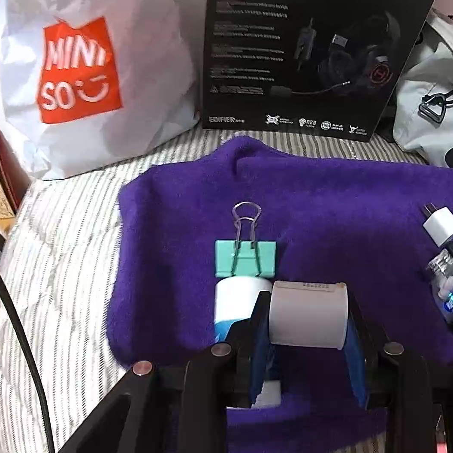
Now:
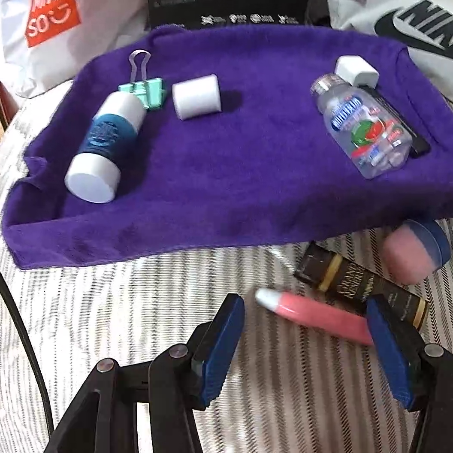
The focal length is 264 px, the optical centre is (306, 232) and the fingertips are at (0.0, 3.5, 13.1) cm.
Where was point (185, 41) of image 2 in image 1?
[275, 170]
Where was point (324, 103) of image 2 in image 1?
[439, 284]
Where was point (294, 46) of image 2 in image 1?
[386, 186]
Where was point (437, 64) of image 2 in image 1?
out of view
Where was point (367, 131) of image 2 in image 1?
out of view
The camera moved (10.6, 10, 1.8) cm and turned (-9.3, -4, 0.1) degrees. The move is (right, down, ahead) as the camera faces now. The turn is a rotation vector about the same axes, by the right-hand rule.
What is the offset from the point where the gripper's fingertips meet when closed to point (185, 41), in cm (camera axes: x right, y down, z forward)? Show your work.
In image 1: (275, 170)
Lens distortion: too large to triangulate
Depth by eye: about 18.3 cm
Right of the camera: about -11.5 cm
Down from the camera: about -18.2 cm
Offset = (right, down, depth) - fingertips = (-11.5, -18.2, 18.3) - (0.0, 3.5, 13.1) = (-11.5, -21.7, 5.2) cm
Would closing now pinch that exact spot? no
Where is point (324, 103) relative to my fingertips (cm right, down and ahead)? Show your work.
In image 1: (439, 284)
Lens distortion: too large to triangulate
Depth by eye: about 16.8 cm
Right of the camera: about 1.3 cm
Down from the camera: about -9.0 cm
Offset = (right, down, depth) - fingertips = (1.3, -9.0, 16.8) - (0.0, 3.5, 13.1) = (1.3, -12.5, 3.7) cm
Would closing now pinch that exact spot? no
